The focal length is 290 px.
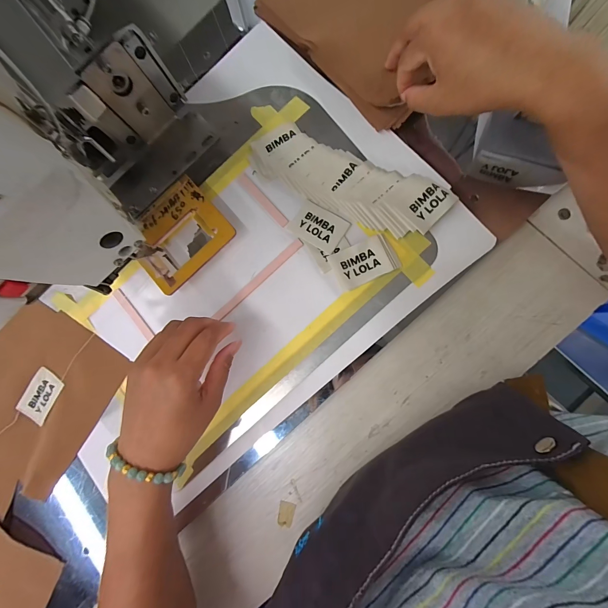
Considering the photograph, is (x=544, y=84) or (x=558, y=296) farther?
(x=558, y=296)

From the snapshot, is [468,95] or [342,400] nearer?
[468,95]

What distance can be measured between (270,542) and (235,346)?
22.3 centimetres

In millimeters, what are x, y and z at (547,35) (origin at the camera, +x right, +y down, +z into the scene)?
(164, -181, 195)

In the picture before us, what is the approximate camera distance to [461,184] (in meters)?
0.377

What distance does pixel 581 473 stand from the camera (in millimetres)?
158

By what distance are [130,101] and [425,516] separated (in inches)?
17.09

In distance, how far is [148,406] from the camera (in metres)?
0.223

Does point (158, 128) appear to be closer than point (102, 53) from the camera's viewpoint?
No

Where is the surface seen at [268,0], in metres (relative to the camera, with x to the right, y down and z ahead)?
(-0.043, -0.371, 0.354)

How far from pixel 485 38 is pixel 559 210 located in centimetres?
19.2

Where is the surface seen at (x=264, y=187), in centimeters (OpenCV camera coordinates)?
(-4.6, -13.5, 33.5)

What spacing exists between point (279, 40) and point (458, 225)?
0.999 feet

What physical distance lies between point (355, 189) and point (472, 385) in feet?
0.794

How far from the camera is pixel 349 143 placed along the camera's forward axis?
1.076ft

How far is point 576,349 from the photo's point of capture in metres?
0.498

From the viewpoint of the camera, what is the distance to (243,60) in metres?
0.350

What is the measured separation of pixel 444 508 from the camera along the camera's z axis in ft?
0.613

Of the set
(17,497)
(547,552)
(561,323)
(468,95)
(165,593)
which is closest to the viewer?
(547,552)

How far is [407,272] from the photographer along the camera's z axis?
30.3 cm

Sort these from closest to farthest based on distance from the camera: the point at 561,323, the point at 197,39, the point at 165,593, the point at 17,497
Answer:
1. the point at 165,593
2. the point at 561,323
3. the point at 17,497
4. the point at 197,39

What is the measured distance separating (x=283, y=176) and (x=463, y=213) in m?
0.197

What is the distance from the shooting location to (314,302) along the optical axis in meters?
0.315
